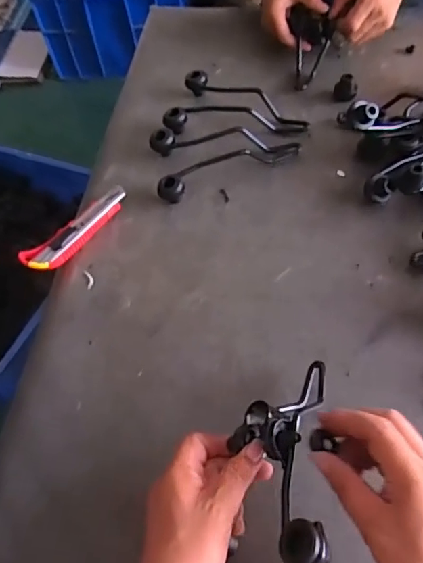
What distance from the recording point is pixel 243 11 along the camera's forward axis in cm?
86.7

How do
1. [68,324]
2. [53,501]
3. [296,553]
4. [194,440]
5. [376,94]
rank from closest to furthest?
[296,553] < [194,440] < [53,501] < [68,324] < [376,94]

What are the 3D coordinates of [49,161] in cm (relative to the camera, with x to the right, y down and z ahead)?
(-42.5, -31.5, 134.1)

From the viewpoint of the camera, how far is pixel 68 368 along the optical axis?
0.54 meters

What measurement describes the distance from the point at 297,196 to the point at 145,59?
370 mm

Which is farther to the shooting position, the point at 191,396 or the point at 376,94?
the point at 376,94

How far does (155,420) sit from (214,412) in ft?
0.20

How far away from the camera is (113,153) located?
70.6 centimetres

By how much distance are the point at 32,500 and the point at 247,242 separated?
1.174 feet

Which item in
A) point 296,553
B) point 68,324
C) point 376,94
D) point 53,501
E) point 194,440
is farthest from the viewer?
point 376,94

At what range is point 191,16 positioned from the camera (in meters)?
0.87

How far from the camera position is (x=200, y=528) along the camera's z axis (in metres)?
0.36

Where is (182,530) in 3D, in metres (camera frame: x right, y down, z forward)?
(-0.021, 0.179, 0.364)

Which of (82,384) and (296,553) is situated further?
(82,384)

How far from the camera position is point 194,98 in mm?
768

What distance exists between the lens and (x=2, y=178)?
135.4 cm

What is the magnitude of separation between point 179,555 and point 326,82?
65.1 centimetres

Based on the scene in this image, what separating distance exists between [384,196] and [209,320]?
10.23 inches

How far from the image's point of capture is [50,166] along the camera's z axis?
1313 mm

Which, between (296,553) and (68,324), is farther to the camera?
(68,324)

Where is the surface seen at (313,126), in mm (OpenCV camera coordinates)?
(140, -212, 699)

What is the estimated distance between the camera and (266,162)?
673 mm

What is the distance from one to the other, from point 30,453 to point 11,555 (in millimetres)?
88
